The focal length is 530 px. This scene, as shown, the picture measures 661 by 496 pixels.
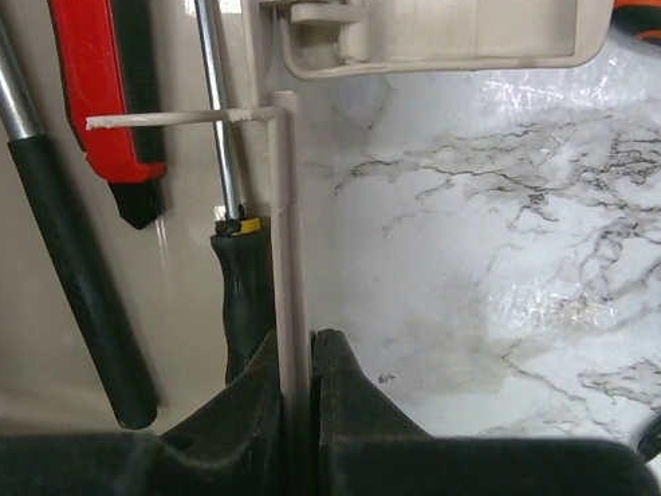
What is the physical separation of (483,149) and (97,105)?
14.0 centimetres

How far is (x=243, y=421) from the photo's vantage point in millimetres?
82

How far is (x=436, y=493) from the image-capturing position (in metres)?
0.03

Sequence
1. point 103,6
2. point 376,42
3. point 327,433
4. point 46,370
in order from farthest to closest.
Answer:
1. point 46,370
2. point 103,6
3. point 376,42
4. point 327,433

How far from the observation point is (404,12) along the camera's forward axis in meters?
0.11

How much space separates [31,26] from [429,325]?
0.640ft

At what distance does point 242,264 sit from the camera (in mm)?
187

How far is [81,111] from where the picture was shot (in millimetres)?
182

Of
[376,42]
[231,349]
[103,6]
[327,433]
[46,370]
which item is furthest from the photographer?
[46,370]

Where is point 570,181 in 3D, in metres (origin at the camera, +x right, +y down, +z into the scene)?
(0.091, -0.025, 0.200)

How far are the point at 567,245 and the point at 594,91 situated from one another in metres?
0.06

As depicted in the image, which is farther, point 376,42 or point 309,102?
point 309,102

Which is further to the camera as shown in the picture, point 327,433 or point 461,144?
point 461,144

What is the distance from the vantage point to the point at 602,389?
21.2 centimetres

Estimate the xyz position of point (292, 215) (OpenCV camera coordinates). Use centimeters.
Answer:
(-0.7, -0.6, 10.1)

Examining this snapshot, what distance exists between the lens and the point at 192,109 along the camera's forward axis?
0.19 metres

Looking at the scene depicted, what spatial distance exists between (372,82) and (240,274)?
3.51 inches

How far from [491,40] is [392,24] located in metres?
0.02

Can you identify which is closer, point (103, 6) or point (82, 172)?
point (103, 6)

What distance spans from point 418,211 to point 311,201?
44 mm

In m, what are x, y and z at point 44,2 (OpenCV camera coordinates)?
(-0.107, -0.092, 0.199)

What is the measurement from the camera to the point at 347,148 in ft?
0.70

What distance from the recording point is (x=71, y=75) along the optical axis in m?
0.18
